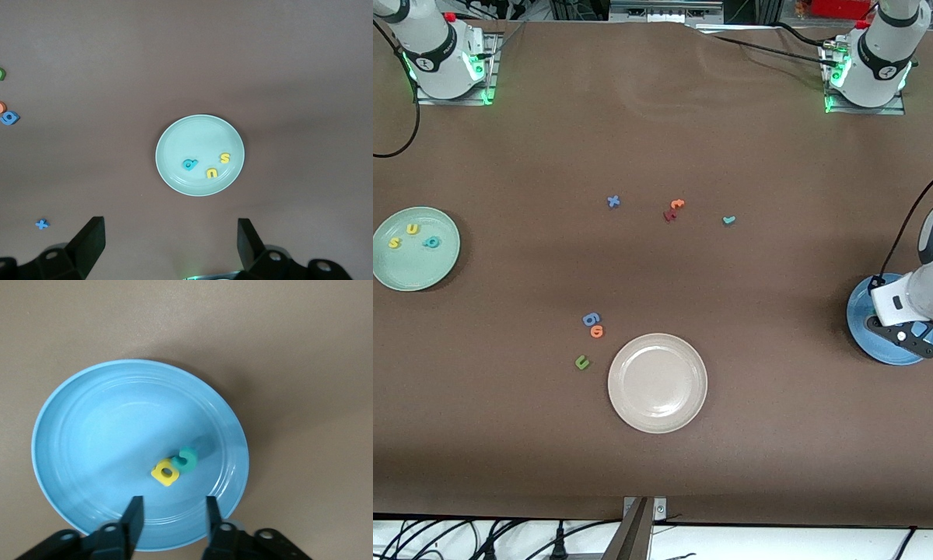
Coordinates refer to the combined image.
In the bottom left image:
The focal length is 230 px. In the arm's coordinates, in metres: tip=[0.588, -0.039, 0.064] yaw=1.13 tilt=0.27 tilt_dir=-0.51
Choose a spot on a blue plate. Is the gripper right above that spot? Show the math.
Blue plate: at (88, 426)
Spot straight below the gripper: (178, 467)
Error right in the image ≈ -0.086 m
Error up in the image ≈ 0.038 m
Image right, in the arm's axes = (cos(yaw), sin(yaw)) = (cos(1.13), sin(1.13)) = (0.427, 0.904)
Image up, in the arm's axes = (-sin(yaw), cos(yaw)) = (-0.904, 0.427)
Move = error right × image right + error up × image up = -0.086 × (0.427, 0.904) + 0.038 × (-0.904, 0.427) = (-0.071, -0.062) m
Goal = tip + move = (0.588, -0.039) + (-0.071, -0.062) = (0.517, -0.101) m
Length of the move = √((-0.071)² + (-0.062)²) = 0.094 m
Lined up (within 0.02 m)? 0.094 ≥ 0.02, so no
